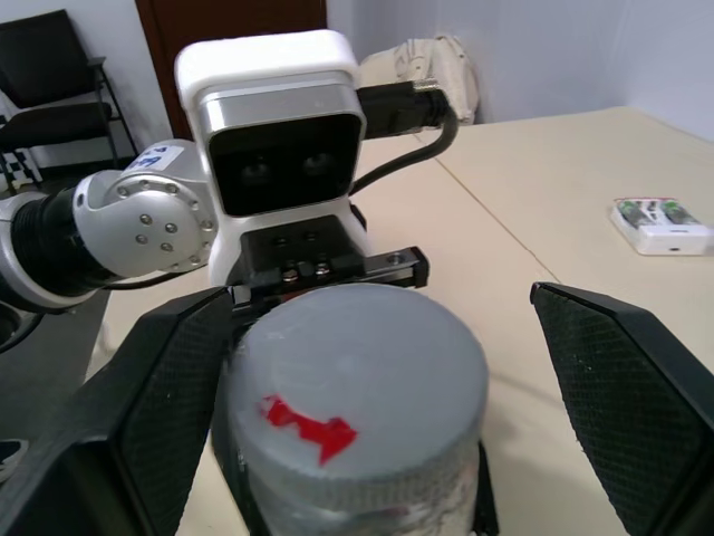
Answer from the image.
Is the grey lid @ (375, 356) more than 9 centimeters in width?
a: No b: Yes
a
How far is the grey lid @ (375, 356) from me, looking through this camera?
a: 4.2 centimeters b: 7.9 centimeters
b
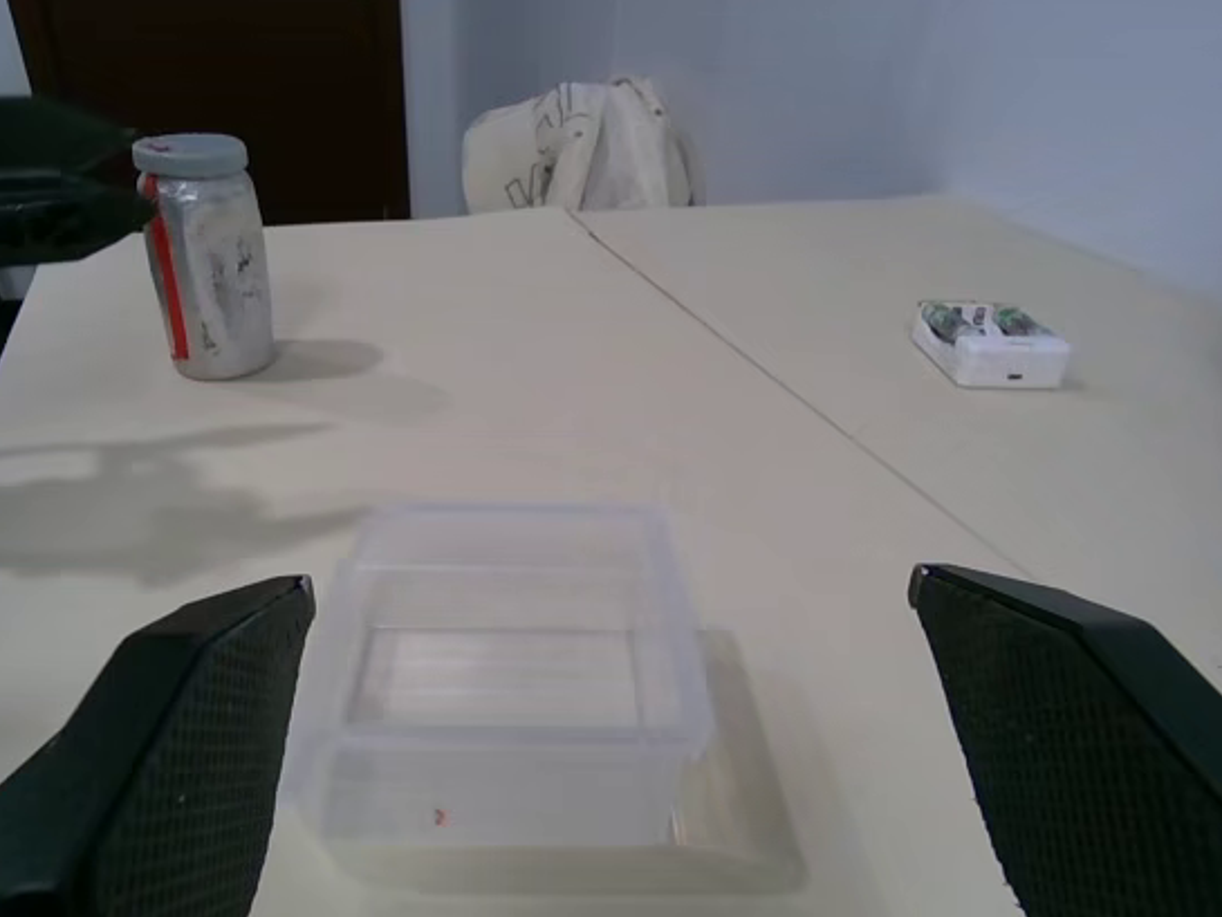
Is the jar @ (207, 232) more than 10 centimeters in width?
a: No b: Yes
a
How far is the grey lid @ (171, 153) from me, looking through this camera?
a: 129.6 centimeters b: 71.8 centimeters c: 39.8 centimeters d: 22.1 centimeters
c
